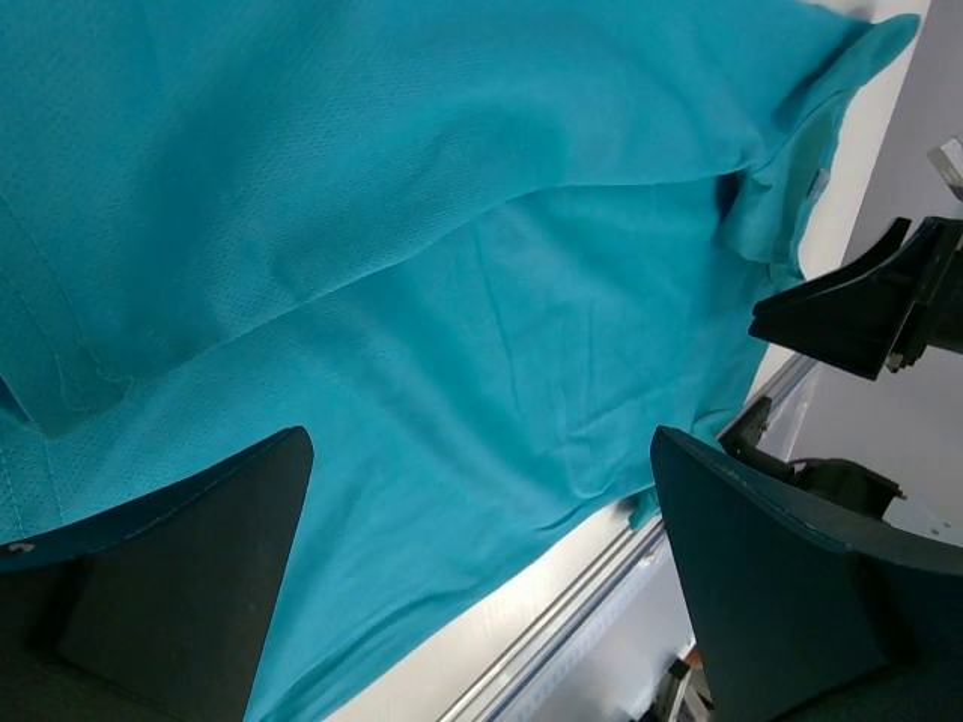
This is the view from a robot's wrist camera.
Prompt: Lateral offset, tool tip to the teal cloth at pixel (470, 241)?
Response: left by 0.4 cm

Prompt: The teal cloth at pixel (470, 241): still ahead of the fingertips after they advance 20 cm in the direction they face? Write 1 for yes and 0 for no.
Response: 0

